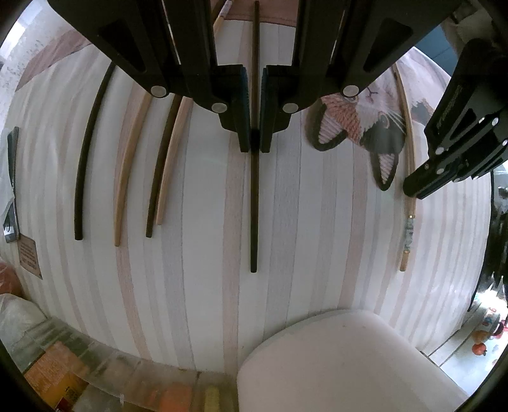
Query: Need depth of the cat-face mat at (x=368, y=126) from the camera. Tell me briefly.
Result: It's roughly 12.7 centimeters from the lens.
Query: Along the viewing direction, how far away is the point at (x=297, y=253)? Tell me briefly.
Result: Looks like 12.7 centimeters.
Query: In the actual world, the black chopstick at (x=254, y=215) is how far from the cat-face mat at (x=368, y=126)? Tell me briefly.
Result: About 11.1 centimeters apart.
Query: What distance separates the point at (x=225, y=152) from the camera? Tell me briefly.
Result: Approximately 12.5 centimeters.
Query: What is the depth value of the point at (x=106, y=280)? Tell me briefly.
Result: I'd say 11.8 centimeters.
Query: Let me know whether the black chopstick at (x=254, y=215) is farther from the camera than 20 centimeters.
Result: nope
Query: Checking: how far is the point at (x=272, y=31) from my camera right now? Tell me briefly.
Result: Maybe 12.8 centimeters.
